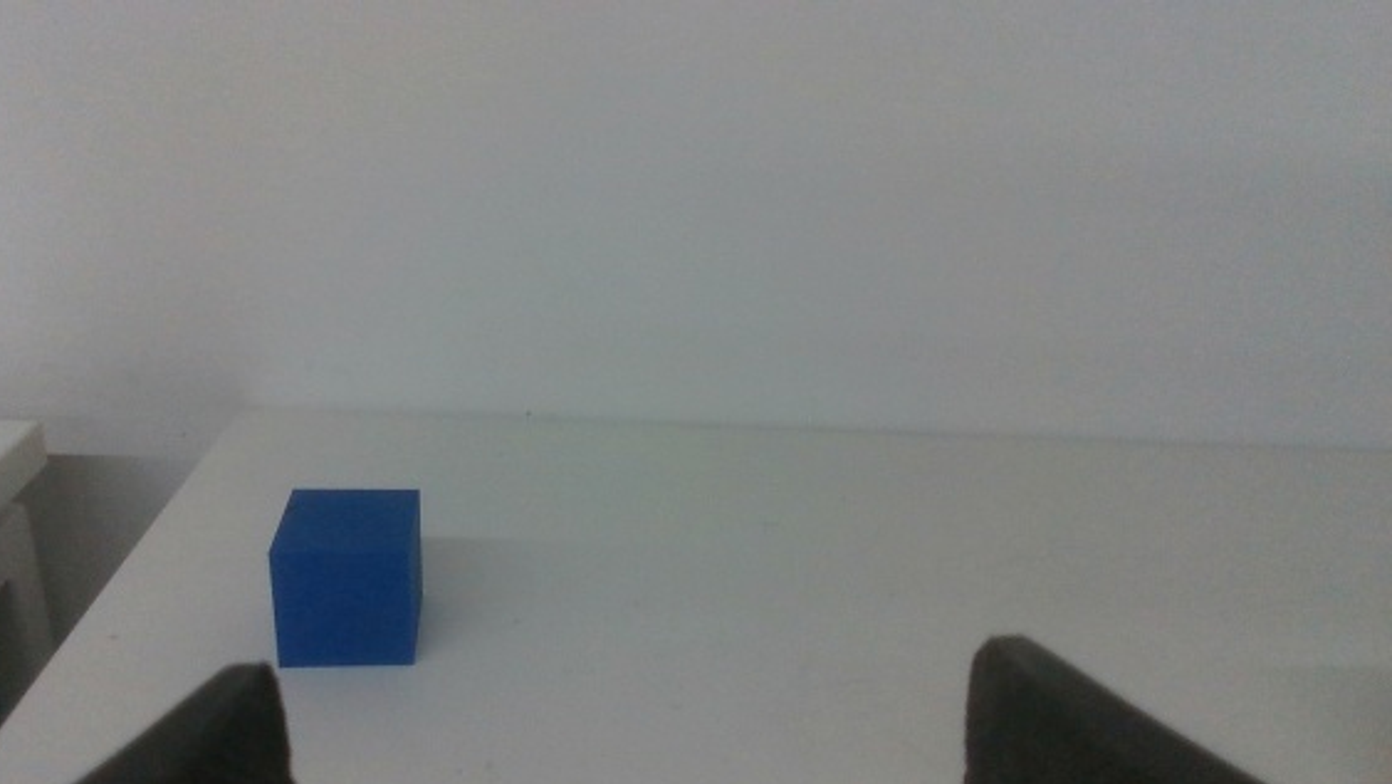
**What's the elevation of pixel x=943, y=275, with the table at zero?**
Its height is 9.9 cm.

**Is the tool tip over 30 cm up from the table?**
no

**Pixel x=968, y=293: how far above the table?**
Its height is 8.9 cm.

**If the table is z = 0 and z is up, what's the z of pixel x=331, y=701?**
It's 0.0 cm up.

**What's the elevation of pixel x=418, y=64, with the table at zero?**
It's 20.3 cm up.

